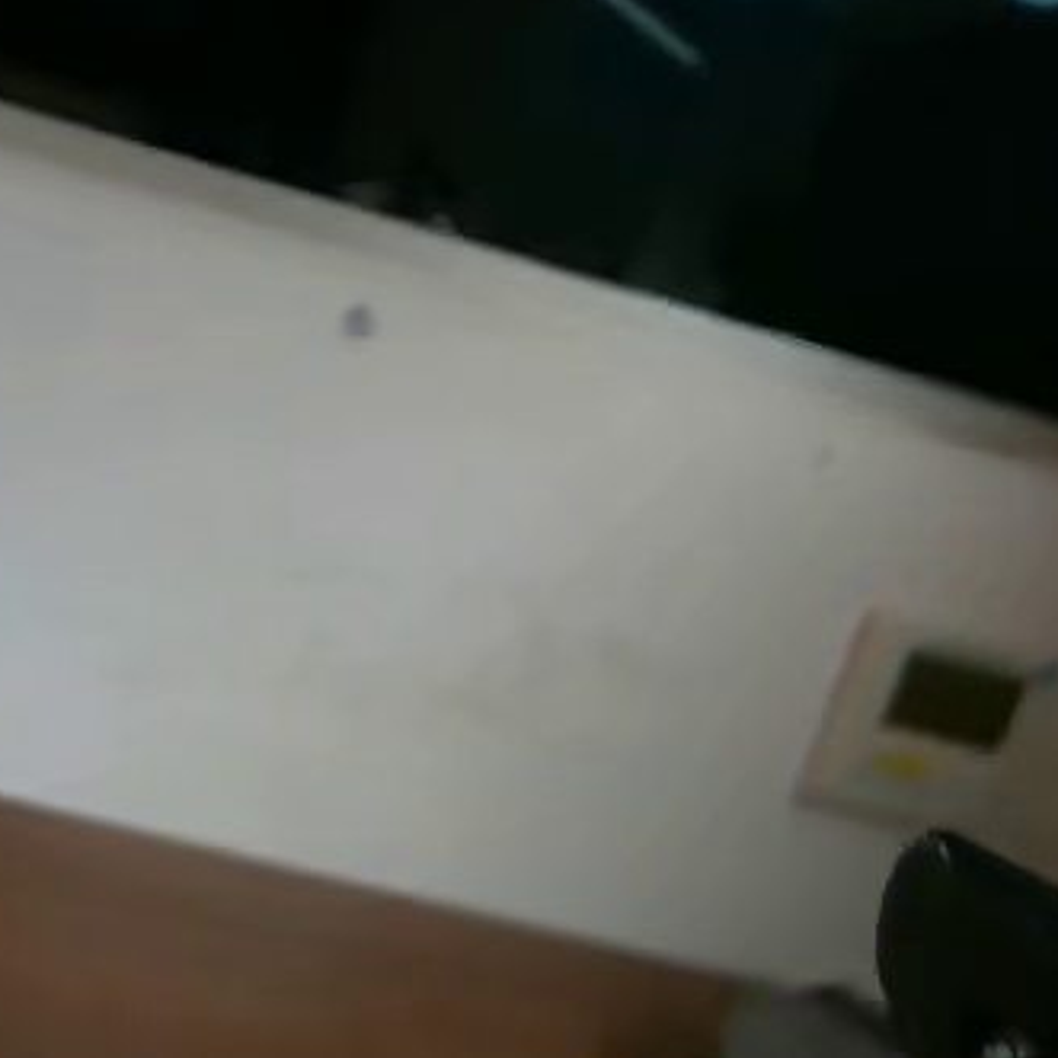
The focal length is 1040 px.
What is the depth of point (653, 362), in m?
0.591
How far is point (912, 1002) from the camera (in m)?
0.090
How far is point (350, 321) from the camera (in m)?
0.579
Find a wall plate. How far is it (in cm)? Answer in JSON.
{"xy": [954, 711], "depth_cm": 64.9}
